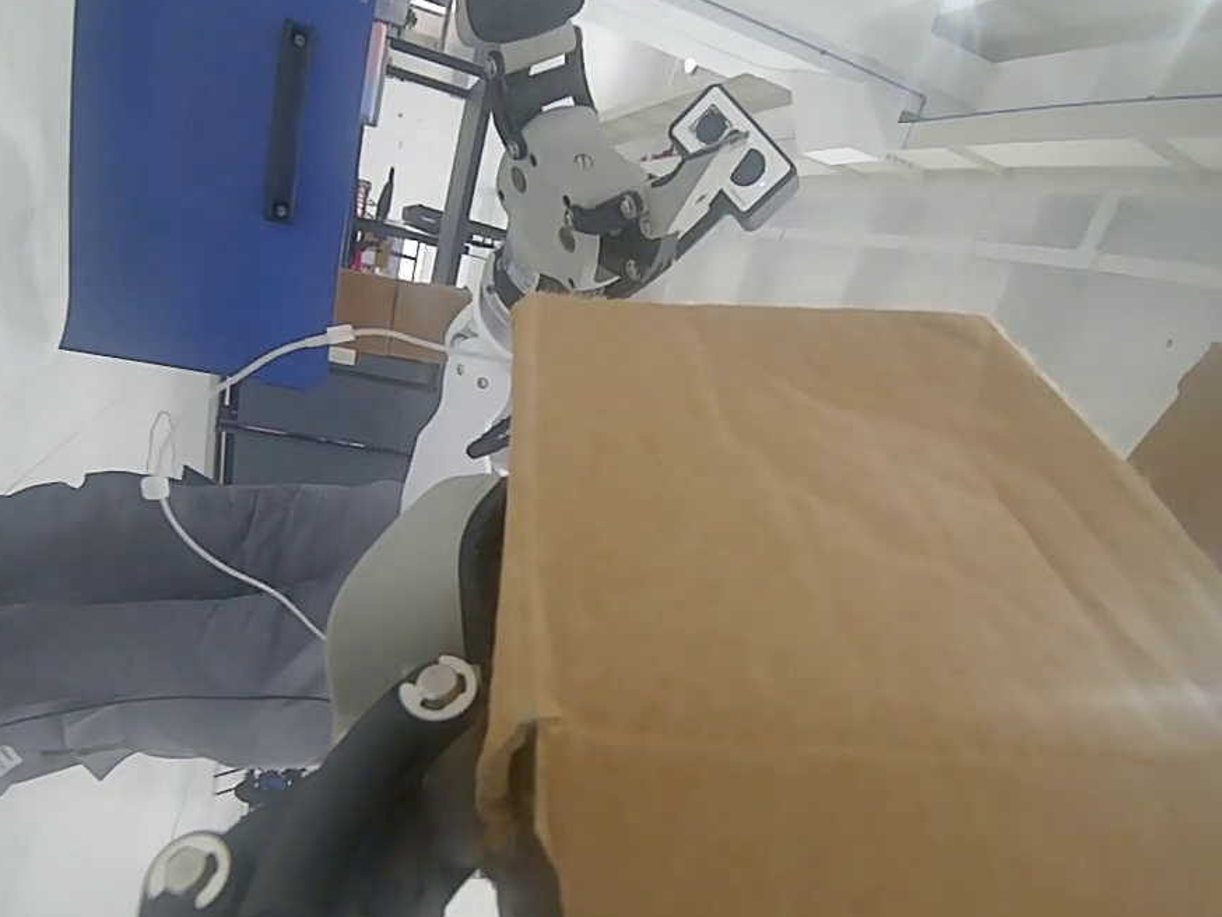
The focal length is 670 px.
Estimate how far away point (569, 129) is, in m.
0.293
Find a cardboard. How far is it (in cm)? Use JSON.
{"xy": [367, 299], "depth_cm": 71.6}
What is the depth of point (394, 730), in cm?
7.6
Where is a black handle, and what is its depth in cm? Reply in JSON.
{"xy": [299, 38], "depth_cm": 47.8}
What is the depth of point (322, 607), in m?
0.878
